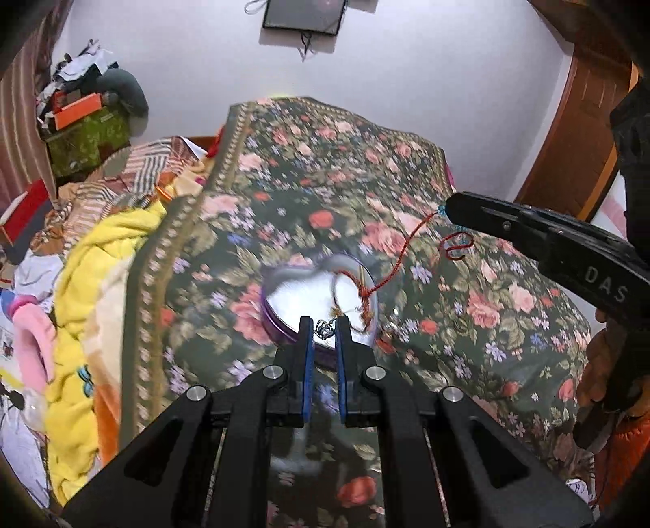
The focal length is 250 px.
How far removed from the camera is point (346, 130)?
69.3 cm

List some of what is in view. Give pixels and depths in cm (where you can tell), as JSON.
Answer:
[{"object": "red cord bracelet", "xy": [395, 269]}, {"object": "heart-shaped tin", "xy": [276, 321], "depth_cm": 18.1}, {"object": "small silver charm", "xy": [325, 330]}, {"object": "floral bedspread", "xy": [325, 170], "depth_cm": 54.7}]

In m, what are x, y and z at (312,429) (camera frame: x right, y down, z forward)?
(-0.009, 0.115, 0.144)

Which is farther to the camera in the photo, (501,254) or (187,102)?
(187,102)

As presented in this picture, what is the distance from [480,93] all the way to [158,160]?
6.255 feet

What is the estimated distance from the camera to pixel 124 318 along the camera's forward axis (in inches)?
7.33

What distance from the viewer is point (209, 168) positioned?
530mm

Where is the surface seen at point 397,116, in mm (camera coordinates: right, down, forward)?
(444, -912, 1336)

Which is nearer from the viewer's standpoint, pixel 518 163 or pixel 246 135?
pixel 246 135

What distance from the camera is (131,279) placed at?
0.655 feet

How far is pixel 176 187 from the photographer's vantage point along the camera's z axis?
0.442 metres

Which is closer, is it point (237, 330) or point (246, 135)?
point (237, 330)

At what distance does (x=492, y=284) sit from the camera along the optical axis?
292 millimetres

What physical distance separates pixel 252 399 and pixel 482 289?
322mm

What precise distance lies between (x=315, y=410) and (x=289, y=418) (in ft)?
0.371

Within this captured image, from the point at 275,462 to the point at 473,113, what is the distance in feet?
6.457

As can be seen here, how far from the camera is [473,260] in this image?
0.993 ft

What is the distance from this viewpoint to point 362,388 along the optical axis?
6.9 cm
